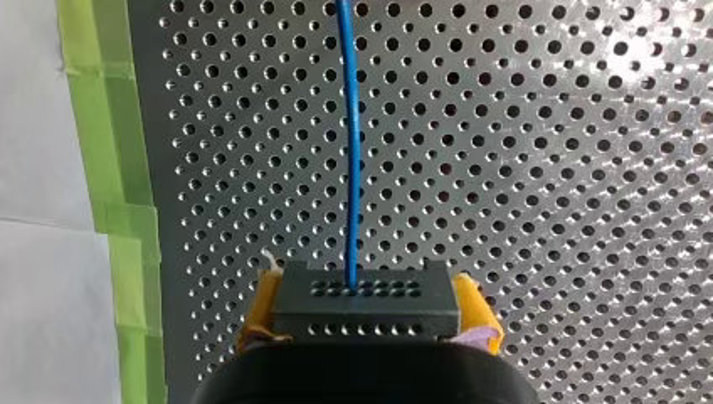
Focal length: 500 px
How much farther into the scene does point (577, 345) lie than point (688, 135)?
Taking point (688, 135) as the reference, point (577, 345) is farther away by 5.9 cm.
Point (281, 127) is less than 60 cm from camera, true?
Yes
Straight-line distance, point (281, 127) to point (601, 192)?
The segment joining point (281, 127) and point (601, 192) has a length of 22.2 cm.
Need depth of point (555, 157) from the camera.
Point (555, 157) is at a depth of 34.2 cm.
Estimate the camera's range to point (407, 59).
Point (407, 59) has a depth from the camera of 33.1 cm.
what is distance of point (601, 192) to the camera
The camera sees point (601, 192) at a depth of 34.4 cm.
